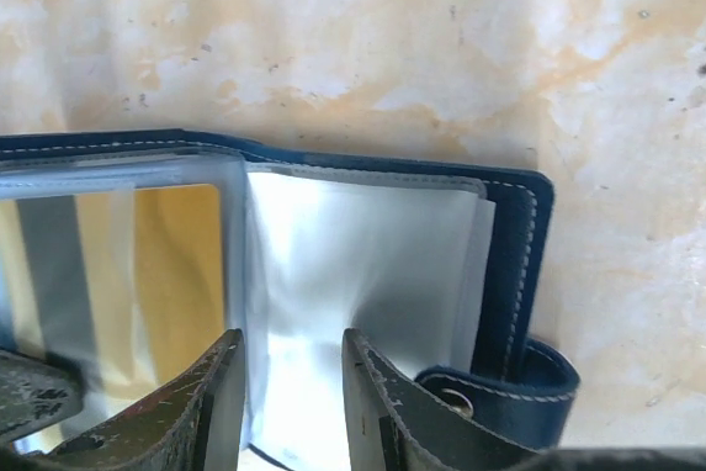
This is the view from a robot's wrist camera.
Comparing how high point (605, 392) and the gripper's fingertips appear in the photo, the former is lower.
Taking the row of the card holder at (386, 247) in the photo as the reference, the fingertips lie below it.
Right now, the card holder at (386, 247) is 0.038 m from the gripper tips.
